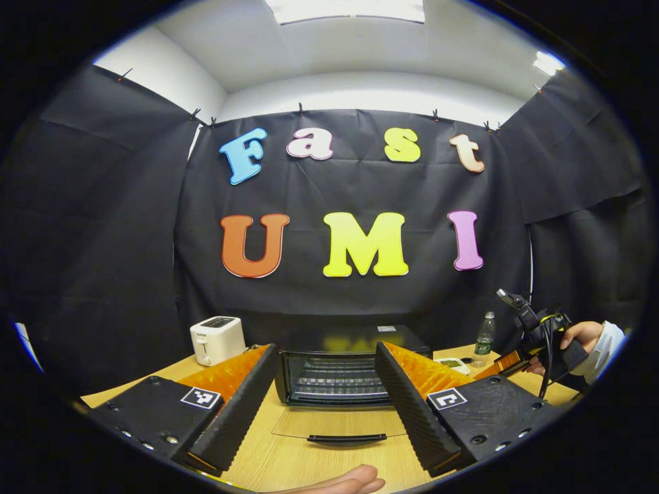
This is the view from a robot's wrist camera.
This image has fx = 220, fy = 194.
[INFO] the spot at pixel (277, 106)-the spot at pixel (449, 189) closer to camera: The spot at pixel (449, 189)
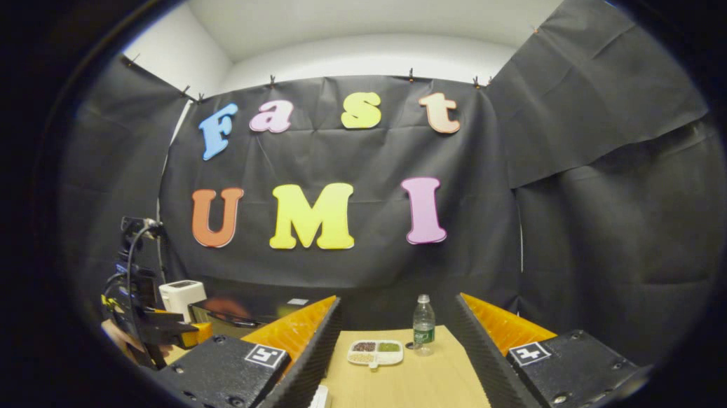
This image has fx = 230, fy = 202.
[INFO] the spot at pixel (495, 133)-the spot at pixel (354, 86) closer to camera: The spot at pixel (495, 133)
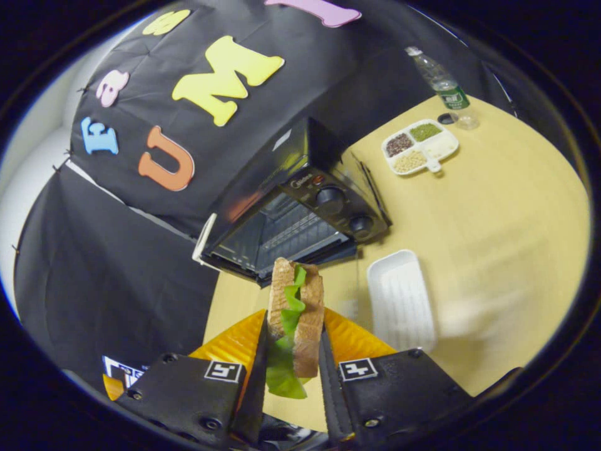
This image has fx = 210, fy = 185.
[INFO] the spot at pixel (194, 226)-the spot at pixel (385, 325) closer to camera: The spot at pixel (385, 325)
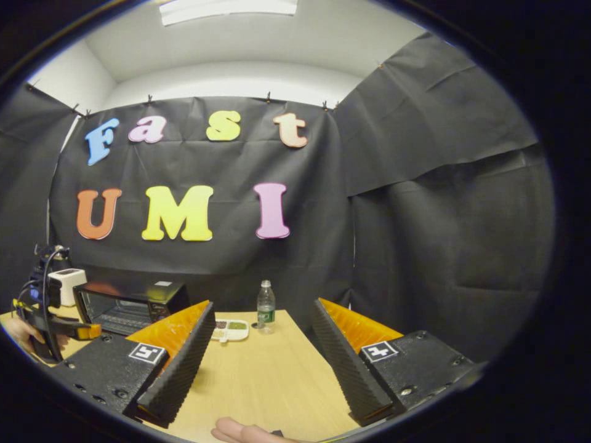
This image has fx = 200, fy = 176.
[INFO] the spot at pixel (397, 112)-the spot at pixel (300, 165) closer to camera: The spot at pixel (397, 112)
